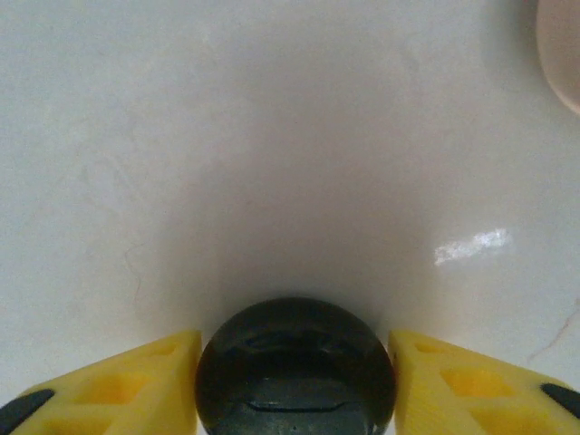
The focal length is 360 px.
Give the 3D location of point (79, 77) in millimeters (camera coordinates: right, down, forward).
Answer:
(-44, -29, 74)

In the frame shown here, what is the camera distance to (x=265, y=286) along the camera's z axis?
3.60 inches

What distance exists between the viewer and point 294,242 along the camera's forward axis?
0.284ft

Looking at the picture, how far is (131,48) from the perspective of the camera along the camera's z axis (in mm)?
72

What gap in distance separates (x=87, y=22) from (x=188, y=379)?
0.256 feet

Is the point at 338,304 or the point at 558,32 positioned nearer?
the point at 558,32

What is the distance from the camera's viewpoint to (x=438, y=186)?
0.081 meters

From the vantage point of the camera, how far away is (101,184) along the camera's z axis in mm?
82

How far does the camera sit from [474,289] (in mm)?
91

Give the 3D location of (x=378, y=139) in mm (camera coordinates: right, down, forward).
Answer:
(19, -17, 78)

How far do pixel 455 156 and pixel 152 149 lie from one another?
0.221ft

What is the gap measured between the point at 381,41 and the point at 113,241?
0.076m

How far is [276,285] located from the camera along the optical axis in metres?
0.091

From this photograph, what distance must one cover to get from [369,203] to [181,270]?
0.049 meters

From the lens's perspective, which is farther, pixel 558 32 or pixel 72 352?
pixel 72 352

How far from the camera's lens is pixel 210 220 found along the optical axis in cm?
8.5

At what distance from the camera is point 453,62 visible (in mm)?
72

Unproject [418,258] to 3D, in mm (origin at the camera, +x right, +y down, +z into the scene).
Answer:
(32, 11, 88)

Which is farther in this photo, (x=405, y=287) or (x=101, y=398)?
(x=405, y=287)

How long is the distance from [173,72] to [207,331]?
2.58 inches

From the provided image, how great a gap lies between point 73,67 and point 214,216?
42 mm
